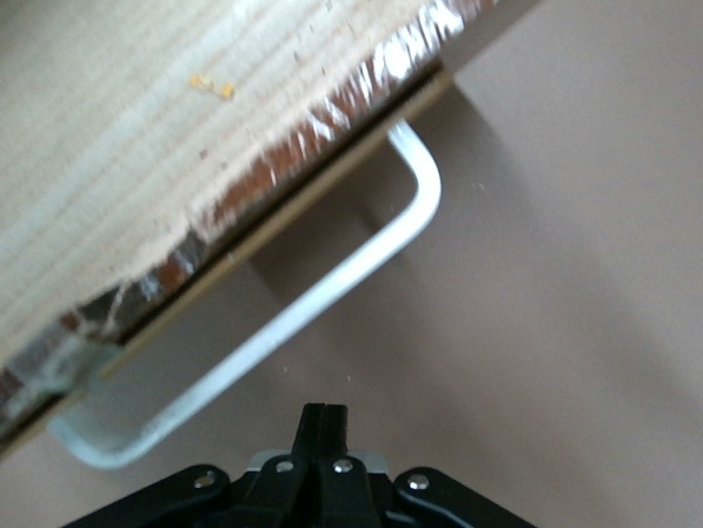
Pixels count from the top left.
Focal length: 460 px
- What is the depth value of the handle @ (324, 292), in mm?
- 154 mm or so.
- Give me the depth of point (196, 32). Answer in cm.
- It's 17.6 cm away.
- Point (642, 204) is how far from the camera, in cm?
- It's about 27.7 cm away.
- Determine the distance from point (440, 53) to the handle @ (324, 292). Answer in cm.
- Roughly 8.1 cm in a straight line.
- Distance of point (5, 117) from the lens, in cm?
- The camera is 18.8 cm from point (5, 117).
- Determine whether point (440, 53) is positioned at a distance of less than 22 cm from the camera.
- Yep
